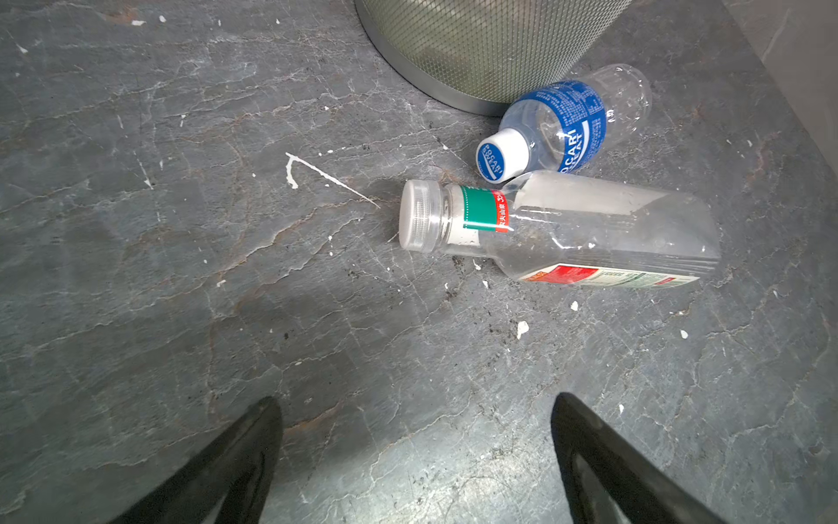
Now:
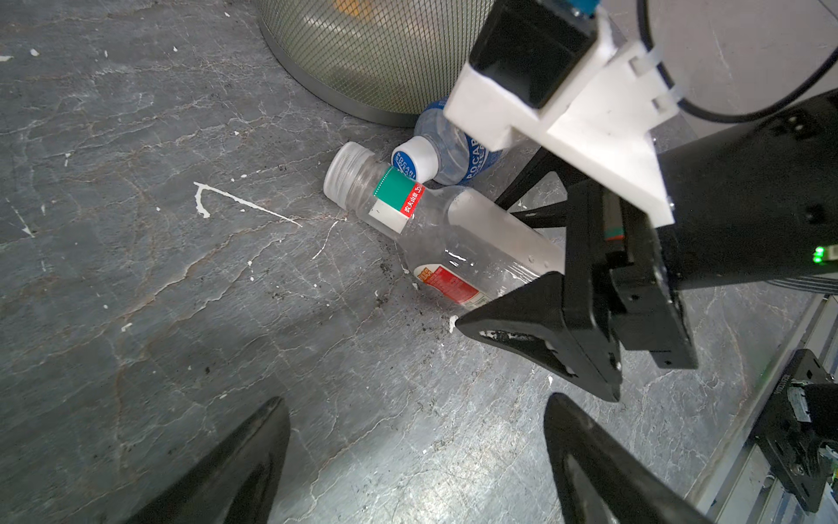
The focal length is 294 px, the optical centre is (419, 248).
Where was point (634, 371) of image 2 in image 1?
[718, 417]
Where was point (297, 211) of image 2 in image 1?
[376, 192]
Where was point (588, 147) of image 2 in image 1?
moved
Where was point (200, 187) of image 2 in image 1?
[291, 159]
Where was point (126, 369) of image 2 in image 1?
[218, 322]
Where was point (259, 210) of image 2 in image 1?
[341, 187]
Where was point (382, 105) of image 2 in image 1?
[470, 90]
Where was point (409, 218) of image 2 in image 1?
moved
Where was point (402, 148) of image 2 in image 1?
[490, 140]
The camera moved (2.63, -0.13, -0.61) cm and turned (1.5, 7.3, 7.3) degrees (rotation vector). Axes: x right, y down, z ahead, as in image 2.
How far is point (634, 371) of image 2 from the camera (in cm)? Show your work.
Match in image 1: (718, 417)
Lens distortion: small, but non-square pixels can throw off triangulation
Estimated depth ≈ 26.7 cm
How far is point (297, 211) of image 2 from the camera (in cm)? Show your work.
Match in image 1: (376, 192)
Lens distortion: small
With the camera's turn undone = (376, 192) rotated by (-1.5, -7.3, -7.3) degrees = (331, 207)
Parallax in x = 331 - 297 = 34 px
Pixels from centre = 331 - 419 = -88 px
Depth = (focal length * move right - pixels from centre * move ahead) / parallax = (294 * 2.63 - (-88) * (-0.61)) / 34 = (773.22 - 53.68) / 34 = 719.54 / 34 = 21.2 cm
